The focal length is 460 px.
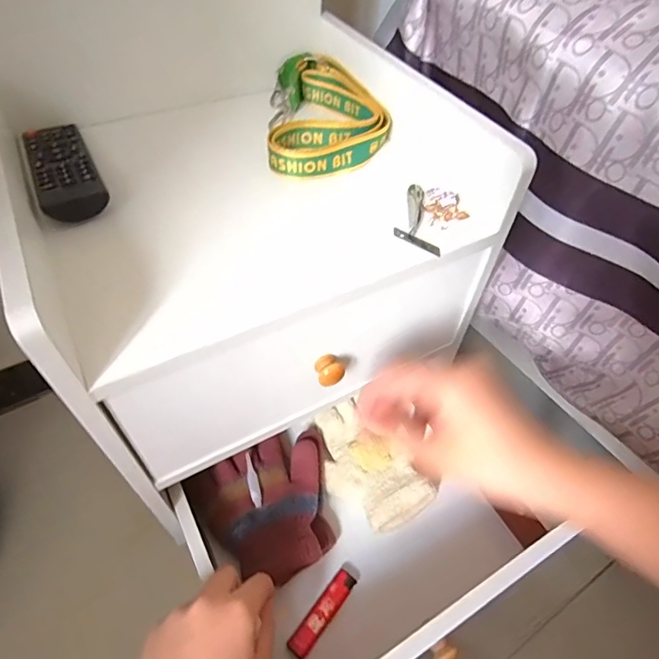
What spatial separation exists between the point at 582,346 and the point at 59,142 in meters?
0.504

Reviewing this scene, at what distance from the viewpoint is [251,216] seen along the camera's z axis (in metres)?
0.392

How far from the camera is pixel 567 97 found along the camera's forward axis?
0.361 meters

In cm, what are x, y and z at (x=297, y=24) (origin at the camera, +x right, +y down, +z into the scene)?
(-3.2, -30.2, 45.6)

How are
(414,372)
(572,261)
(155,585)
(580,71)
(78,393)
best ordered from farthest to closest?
(155,585)
(572,261)
(580,71)
(414,372)
(78,393)

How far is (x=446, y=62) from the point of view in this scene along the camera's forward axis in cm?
46.5

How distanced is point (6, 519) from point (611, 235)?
777 millimetres

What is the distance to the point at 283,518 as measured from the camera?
1.411 ft

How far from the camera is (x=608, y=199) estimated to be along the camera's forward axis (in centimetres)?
36.6

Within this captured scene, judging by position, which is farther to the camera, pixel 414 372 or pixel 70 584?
pixel 70 584

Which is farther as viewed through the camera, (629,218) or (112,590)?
(112,590)

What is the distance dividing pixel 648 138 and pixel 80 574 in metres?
0.836

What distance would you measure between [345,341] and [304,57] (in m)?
0.297

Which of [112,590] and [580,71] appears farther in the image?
[112,590]

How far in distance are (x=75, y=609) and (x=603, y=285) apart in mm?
776

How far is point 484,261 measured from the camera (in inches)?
14.80

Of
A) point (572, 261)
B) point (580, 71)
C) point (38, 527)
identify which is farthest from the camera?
point (38, 527)

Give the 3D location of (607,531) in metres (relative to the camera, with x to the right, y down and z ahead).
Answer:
(0.165, 0.120, 0.272)

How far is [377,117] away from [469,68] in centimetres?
11.6

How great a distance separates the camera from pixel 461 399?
29.4 cm

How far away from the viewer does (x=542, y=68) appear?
0.368 m

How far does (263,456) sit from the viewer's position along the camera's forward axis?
479mm

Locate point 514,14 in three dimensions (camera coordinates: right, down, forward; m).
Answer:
(0.152, -0.259, 0.378)
